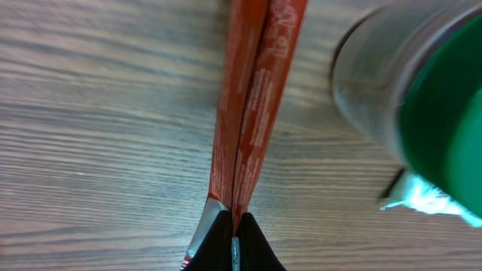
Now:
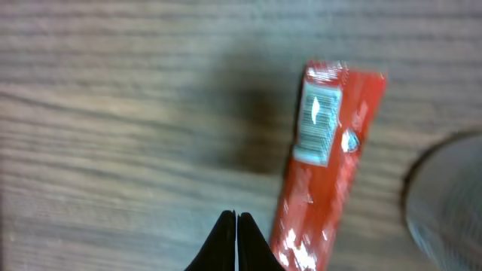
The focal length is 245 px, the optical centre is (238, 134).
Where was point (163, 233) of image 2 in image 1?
[121, 109]
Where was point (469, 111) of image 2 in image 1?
out of view
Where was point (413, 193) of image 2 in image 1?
[339, 63]
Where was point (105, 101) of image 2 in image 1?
out of view
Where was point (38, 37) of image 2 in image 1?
out of view
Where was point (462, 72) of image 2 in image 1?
out of view
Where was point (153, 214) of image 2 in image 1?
[109, 90]
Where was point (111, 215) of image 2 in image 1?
[66, 92]
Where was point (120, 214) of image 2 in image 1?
[76, 91]
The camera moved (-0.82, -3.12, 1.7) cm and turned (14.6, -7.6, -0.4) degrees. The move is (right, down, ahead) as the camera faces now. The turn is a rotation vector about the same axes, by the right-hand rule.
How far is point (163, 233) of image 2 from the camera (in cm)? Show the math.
In image 1: (121, 109)
Lens distortion: small
Corrected for the turn = (121, 109) rotated by (-14.6, 7.6, 0.4) degrees = (158, 171)
Parallax in y = 171 - 233 = -62 px
Pixels from centre = 171 - 134 = 37 px
Depth = (focal length * move down - pixels from centre * move ahead) / parallax = (245 * (-3.12) - 37 * 1.7) / (-62) = (-764.4 - 62.9) / (-62) = -827.3 / (-62) = 13.3 cm
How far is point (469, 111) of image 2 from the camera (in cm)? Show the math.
In image 1: out of view, so can't triangulate
Depth ≈ 10.8 cm
